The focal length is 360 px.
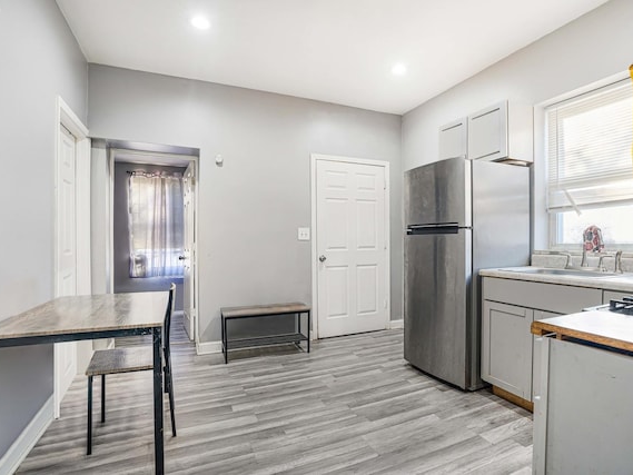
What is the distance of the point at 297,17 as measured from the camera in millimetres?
2588

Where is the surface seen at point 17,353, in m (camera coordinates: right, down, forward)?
(-1.53, 0.59, 1.90)

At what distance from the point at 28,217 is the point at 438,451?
2.60 meters

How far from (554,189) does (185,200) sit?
4000 mm

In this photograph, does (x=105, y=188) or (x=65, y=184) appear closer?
(x=65, y=184)

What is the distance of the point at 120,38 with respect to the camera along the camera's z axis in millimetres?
2904

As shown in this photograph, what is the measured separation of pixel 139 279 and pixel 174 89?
9.46 feet

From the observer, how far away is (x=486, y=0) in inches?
92.8

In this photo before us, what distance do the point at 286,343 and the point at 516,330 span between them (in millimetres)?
2211

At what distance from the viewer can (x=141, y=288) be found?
524cm

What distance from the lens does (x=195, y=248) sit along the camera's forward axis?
3.81m

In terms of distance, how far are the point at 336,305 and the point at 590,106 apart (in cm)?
298

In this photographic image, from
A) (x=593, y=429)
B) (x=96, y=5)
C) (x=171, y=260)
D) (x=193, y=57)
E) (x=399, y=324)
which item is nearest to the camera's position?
(x=593, y=429)

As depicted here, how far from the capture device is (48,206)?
2.36 metres

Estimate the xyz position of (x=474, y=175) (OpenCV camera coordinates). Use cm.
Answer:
(116, -46, 258)

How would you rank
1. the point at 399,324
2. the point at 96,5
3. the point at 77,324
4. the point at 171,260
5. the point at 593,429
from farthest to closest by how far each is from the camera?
the point at 171,260
the point at 399,324
the point at 96,5
the point at 77,324
the point at 593,429

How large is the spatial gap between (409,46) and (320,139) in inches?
57.2

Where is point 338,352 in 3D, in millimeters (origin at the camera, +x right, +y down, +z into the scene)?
(229, 1157, 3605)

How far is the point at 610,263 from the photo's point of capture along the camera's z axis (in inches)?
92.6

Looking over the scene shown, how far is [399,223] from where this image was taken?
178 inches

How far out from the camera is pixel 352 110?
4.28 metres

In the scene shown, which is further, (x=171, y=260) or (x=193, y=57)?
(x=171, y=260)

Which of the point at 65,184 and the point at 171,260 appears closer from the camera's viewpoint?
the point at 65,184
